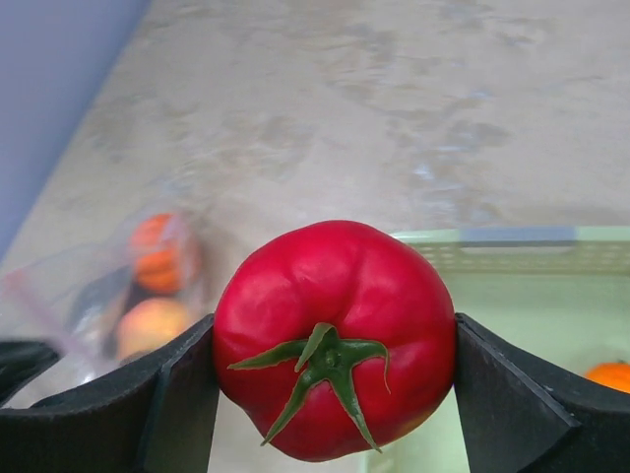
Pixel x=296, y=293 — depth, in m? ~0.109 m
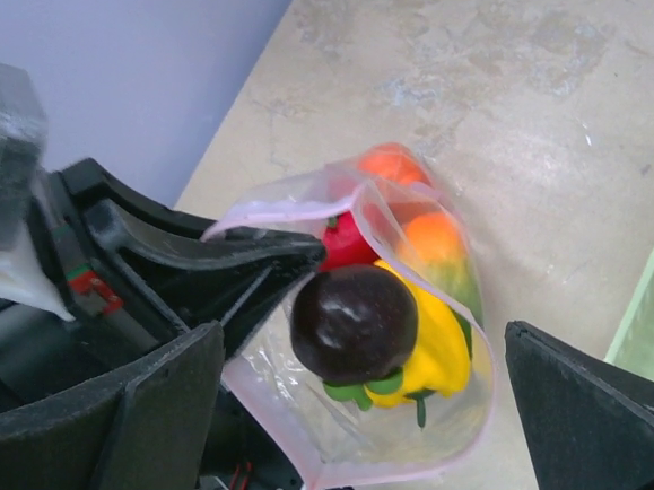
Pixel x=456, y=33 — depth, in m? ~0.501 m
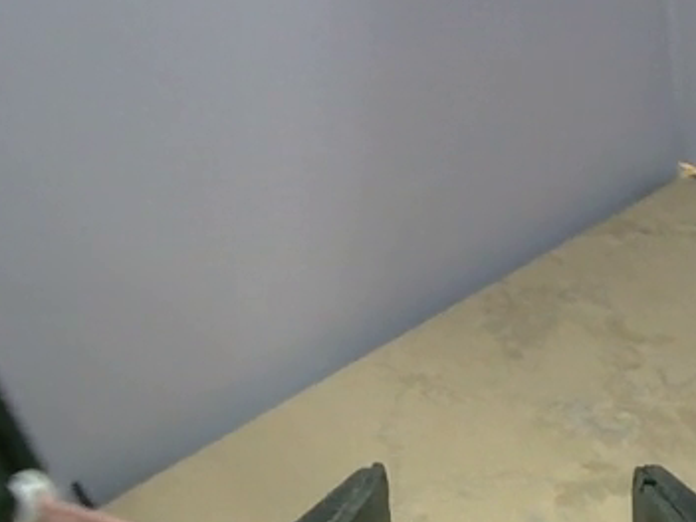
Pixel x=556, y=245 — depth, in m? ~0.935 m
